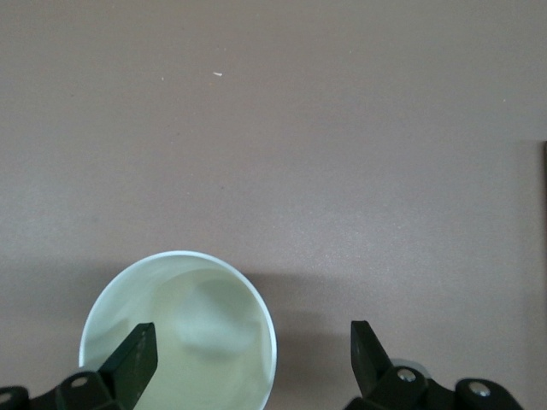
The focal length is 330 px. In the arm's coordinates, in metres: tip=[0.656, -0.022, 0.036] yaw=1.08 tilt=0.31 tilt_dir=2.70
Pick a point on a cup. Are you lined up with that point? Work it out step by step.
Cup: pixel (215, 333)
Where the gripper would land: (258, 316)
Offset right in the picture ≈ -0.026 m
Offset up in the picture ≈ -0.009 m
Picture right, in the arm's axes = (cos(yaw), sin(yaw)) = (cos(1.08), sin(1.08)) = (0.471, 0.882)
Picture up, in the arm's axes = (-sin(yaw), cos(yaw)) = (-0.882, 0.471)
Move = offset right × picture right + offset up × picture up = -0.026 × (0.471, 0.882) + (-0.009) × (-0.882, 0.471) = (-0.004, -0.027) m
Target = tip + move = (0.656, -0.022) + (-0.004, -0.027) = (0.652, -0.049) m
Distance to move = √((-0.004)² + (-0.027)²) = 0.027 m
Lined up (within 0.02 m)? 0.027 ≥ 0.02, so no
